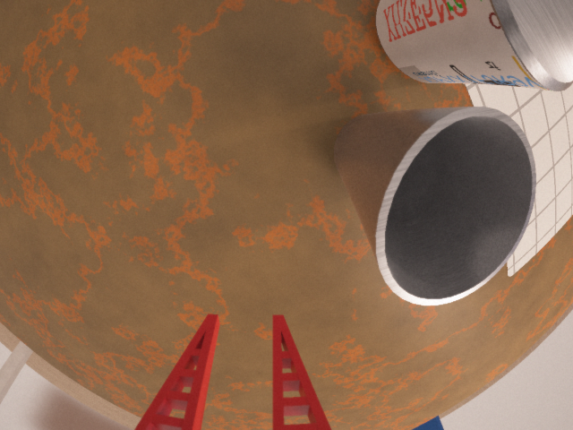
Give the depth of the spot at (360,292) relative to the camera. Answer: 22.9 cm.
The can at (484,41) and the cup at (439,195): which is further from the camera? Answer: The cup.
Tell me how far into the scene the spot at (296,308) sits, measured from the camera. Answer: 23.2 cm.
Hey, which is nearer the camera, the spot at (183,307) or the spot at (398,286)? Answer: The spot at (398,286).
